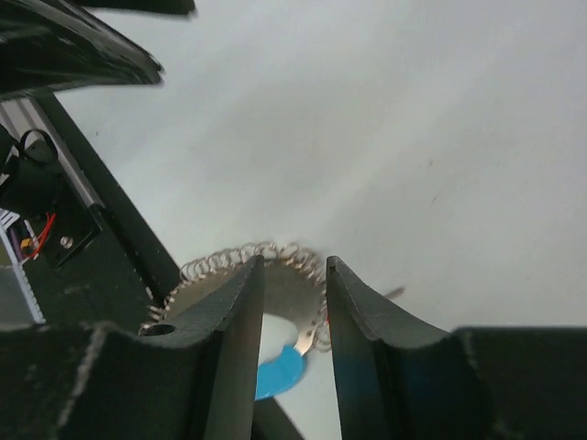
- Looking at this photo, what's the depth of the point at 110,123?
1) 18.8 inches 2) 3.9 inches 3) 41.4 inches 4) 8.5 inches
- 1)
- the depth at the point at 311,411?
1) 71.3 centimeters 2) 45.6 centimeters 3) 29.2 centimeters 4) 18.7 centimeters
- 3)
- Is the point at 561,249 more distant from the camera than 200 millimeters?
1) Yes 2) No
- 1)
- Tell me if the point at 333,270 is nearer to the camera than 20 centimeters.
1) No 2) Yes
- 2)
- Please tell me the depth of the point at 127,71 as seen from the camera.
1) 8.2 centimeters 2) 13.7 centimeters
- 2)
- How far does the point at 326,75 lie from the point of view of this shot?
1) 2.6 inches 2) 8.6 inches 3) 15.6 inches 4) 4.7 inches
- 3)
